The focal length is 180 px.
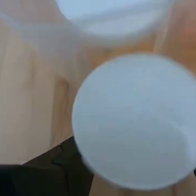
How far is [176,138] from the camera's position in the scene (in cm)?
5.8

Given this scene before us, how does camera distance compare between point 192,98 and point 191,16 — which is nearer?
point 192,98

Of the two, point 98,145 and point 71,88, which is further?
point 71,88

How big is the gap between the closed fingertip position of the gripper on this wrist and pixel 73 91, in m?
0.058

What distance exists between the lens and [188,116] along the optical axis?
0.195 feet

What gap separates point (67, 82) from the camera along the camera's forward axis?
0.455ft

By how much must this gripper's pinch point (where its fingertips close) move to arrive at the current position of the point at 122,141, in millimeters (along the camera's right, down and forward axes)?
(-19, -4, -44)

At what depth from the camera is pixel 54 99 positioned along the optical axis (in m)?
0.135

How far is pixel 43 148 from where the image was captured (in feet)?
0.405

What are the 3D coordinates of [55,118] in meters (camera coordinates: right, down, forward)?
(-0.029, 0.014, 0.130)

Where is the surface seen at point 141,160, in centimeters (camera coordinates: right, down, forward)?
(1.5, 2.1, 5.8)

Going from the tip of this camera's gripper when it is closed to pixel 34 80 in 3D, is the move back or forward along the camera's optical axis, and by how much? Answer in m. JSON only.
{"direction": "forward", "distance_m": 0.037}

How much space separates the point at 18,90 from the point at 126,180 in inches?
4.47

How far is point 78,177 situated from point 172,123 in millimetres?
42

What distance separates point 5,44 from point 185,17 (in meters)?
0.156

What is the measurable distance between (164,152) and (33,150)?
0.094 m

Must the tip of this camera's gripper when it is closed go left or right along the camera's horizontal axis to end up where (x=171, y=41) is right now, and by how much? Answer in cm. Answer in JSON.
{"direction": "right", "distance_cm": 3.3}

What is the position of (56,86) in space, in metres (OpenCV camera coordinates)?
(-0.030, -0.008, 0.139)

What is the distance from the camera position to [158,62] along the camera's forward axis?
0.215ft

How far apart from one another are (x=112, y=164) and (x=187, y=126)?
3.0 centimetres

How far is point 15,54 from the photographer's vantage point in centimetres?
15.5

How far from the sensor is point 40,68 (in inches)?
5.77

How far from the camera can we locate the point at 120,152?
61 millimetres

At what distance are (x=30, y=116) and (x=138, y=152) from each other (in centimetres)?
9.5

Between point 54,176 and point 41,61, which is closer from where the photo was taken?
point 54,176
